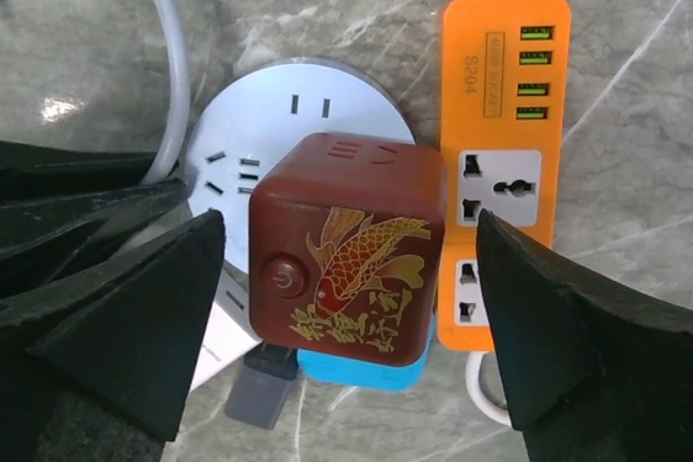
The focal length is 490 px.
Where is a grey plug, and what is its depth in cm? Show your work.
Position in the image: (263, 389)
Endpoints: (238, 374), (287, 394)
Apparent size = √((287 - 238)² + (394 - 374)²) = 53 px
True size ≈ 2.6 cm
Depth = focal length × true size / apparent size = 490 × 2.6 / 53 = 24.0 cm
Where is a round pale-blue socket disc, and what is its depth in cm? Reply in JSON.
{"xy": [280, 106], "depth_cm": 19.6}
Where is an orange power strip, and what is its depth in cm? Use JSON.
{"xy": [503, 181], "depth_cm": 20.4}
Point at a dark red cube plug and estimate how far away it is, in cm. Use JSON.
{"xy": [349, 240], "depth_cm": 13.5}
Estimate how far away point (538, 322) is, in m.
0.093
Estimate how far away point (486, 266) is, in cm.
13.4
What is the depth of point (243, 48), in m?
0.217
